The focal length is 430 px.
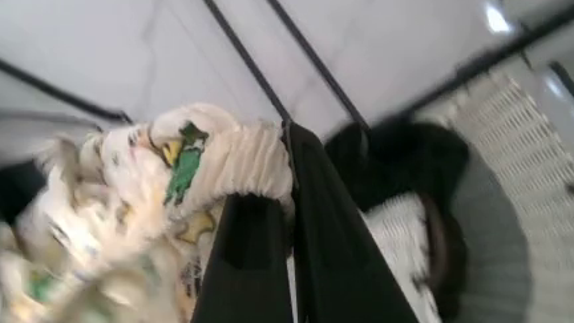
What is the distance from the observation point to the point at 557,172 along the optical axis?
0.733 meters

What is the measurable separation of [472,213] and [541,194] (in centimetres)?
17.1

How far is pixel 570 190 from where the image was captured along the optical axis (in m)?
0.717

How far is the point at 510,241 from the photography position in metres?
0.848

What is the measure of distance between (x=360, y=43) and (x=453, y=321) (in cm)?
71.3

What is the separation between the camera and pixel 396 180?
58.5 centimetres

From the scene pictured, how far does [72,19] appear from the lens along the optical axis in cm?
92.5

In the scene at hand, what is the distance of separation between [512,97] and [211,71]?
24.54 inches

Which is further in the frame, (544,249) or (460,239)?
(460,239)

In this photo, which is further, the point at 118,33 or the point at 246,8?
the point at 246,8

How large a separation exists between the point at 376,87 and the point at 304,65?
20.9 centimetres

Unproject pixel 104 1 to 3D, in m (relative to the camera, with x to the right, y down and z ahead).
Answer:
(-0.428, -0.374, 0.957)

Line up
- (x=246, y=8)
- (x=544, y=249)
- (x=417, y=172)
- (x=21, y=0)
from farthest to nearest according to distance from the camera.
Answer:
1. (x=246, y=8)
2. (x=21, y=0)
3. (x=544, y=249)
4. (x=417, y=172)

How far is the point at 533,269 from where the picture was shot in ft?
2.629

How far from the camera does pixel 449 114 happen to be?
0.660 meters

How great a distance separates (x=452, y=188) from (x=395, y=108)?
0.569 m

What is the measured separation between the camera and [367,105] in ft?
3.788

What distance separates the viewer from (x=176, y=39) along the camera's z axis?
100.2 centimetres

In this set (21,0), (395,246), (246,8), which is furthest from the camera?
(246,8)

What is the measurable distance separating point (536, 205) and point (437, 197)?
27.5 centimetres

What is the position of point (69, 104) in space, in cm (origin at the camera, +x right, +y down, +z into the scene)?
(-47.0, -12.3, 88.4)

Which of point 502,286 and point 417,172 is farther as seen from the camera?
point 502,286

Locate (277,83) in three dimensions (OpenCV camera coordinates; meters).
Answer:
(-0.028, -0.195, 1.074)
